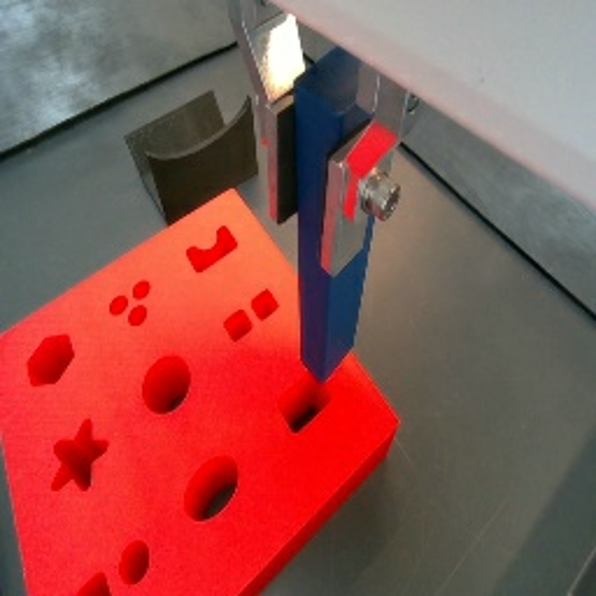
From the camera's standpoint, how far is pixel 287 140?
12.9 centimetres

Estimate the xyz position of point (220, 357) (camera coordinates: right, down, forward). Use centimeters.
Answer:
(-5.4, 3.2, 27.6)

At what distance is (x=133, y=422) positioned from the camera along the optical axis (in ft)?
0.832

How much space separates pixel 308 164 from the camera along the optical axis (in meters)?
0.132

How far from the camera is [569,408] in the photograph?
0.301m

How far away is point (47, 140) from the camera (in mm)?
495

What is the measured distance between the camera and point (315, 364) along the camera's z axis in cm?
22.1

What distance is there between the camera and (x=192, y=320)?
0.292m

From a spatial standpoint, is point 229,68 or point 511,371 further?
point 229,68

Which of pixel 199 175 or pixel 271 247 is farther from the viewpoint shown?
pixel 199 175

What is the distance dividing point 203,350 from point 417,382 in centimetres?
18.2

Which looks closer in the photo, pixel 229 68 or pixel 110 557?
pixel 110 557

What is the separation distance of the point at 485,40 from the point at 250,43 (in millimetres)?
75

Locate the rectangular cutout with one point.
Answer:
[303,413]

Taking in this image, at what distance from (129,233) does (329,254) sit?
1.121 ft

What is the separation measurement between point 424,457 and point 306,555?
0.108 meters

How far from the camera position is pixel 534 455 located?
0.932ft

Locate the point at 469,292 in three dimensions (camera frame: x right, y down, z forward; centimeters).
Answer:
(17.5, -0.6, 35.7)
